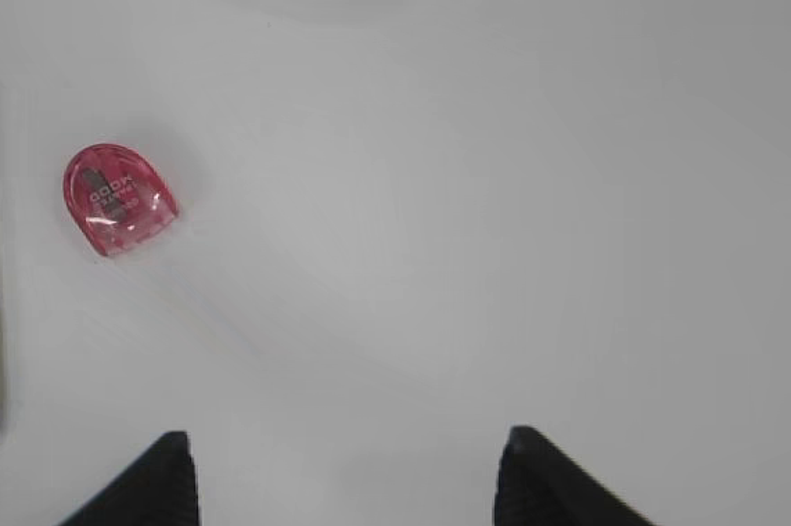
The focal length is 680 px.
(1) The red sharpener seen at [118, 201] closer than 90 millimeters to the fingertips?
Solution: nope
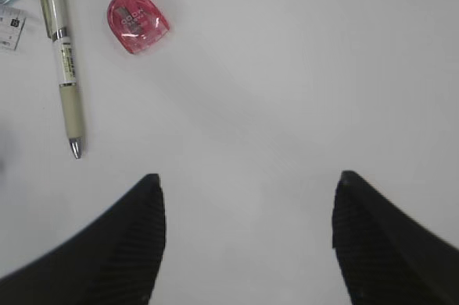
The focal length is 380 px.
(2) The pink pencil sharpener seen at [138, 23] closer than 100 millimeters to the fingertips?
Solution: nope
